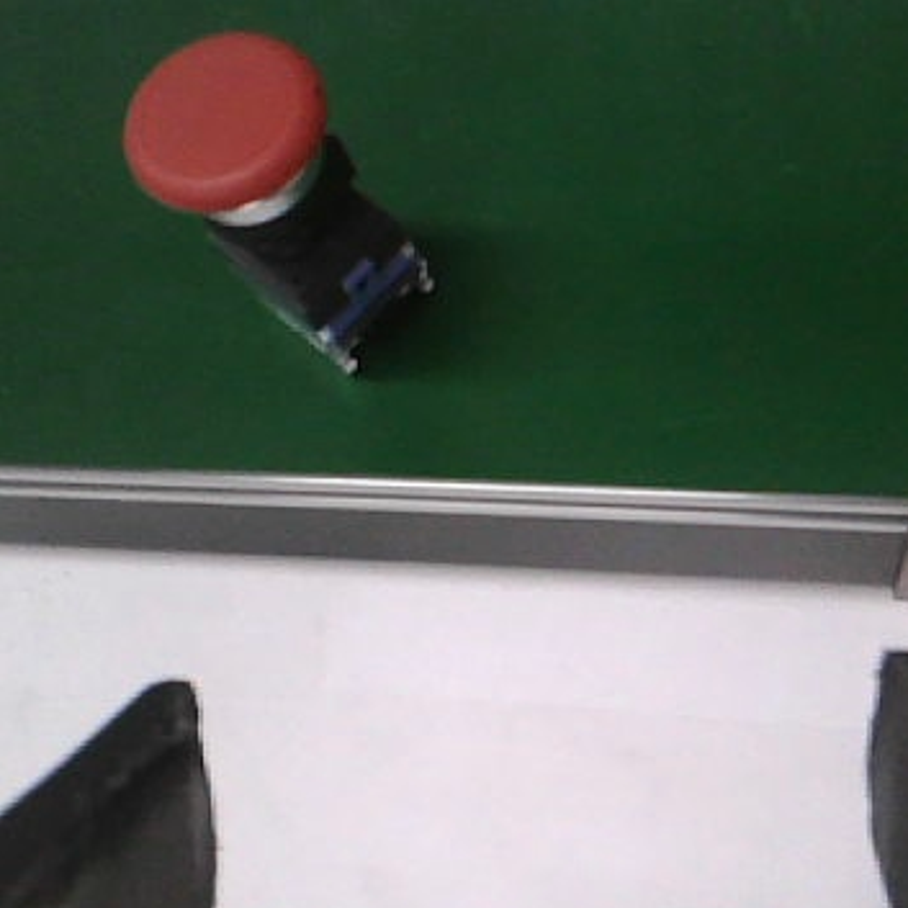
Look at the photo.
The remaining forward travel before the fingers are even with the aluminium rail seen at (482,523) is 6.6 in.
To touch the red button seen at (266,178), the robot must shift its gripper 1.9 in left, 1.3 in up and 4.6 in forward.
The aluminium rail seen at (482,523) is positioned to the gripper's left.
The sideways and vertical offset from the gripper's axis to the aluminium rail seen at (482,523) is 0.6 in left and 2.2 in down.
